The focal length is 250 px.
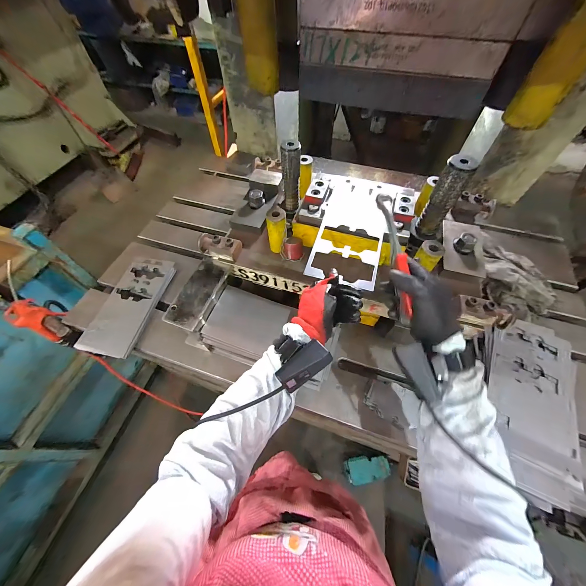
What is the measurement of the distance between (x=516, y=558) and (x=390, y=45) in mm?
526

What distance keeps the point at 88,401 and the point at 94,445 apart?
0.302m

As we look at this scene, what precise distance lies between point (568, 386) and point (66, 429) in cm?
159.7

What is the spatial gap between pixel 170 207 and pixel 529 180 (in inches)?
45.15

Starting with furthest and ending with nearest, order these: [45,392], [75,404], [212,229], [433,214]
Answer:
[75,404], [45,392], [212,229], [433,214]

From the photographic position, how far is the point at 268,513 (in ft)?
1.286

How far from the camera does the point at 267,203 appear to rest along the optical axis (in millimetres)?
629

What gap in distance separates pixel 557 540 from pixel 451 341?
155.6cm

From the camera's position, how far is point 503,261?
0.644m

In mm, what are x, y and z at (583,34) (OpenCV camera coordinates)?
(238, -211, 202)

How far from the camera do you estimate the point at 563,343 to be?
52.1 cm

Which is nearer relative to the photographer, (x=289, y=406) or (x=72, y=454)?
(x=289, y=406)

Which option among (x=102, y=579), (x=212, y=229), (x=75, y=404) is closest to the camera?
(x=102, y=579)

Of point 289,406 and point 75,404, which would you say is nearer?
point 289,406

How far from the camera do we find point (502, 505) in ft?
0.817

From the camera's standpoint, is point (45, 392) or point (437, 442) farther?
point (45, 392)

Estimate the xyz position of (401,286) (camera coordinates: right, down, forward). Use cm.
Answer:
(14.7, -0.8, 33.4)

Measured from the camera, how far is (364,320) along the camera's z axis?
1.925ft

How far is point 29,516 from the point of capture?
3.320 feet

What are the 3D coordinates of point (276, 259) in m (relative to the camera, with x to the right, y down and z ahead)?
(-0.037, -0.075, 0.556)

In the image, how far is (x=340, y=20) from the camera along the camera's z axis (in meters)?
0.267

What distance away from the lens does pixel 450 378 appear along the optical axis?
0.291 metres

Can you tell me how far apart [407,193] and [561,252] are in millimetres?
578
